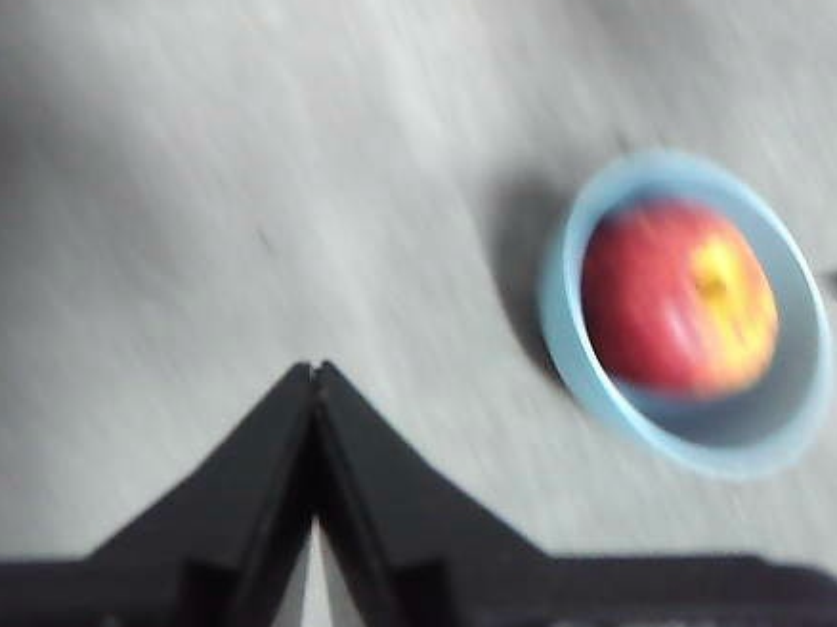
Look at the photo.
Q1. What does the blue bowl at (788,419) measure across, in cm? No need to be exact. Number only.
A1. 12

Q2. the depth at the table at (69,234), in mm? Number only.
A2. 335

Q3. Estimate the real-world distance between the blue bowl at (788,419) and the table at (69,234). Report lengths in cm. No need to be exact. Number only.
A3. 29

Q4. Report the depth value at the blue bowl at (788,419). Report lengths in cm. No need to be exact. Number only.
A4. 34

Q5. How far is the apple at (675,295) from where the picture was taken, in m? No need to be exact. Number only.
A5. 0.34

